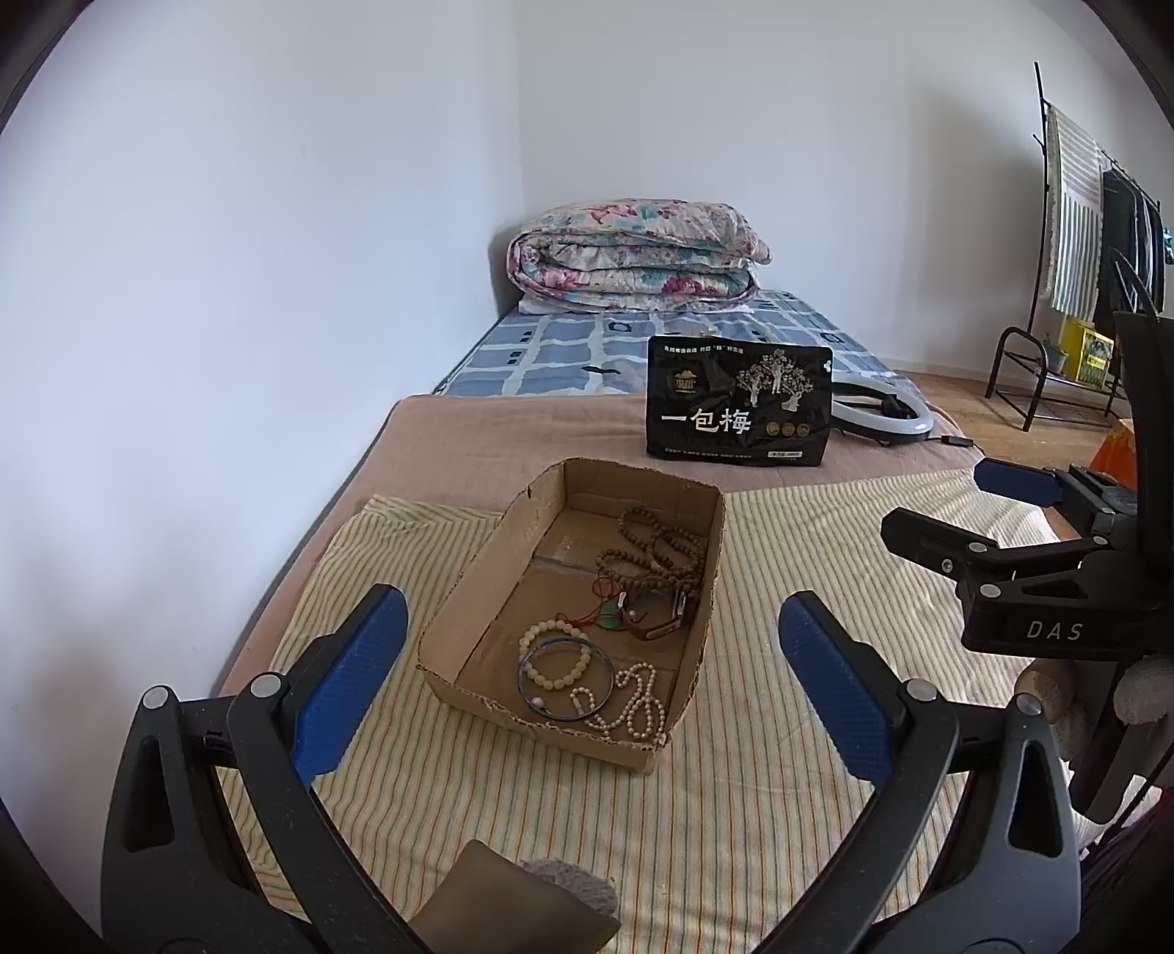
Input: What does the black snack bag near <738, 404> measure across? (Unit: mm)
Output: Maybe 151 mm.
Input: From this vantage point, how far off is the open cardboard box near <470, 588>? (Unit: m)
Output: Roughly 0.326 m.
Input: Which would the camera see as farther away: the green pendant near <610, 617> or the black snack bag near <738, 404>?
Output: The black snack bag, I'd say.
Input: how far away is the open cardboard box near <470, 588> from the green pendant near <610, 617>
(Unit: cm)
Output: I'd say 11.4 cm.
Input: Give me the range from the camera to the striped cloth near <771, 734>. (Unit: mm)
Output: About 258 mm.
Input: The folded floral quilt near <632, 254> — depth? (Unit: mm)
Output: Estimated at 1156 mm.
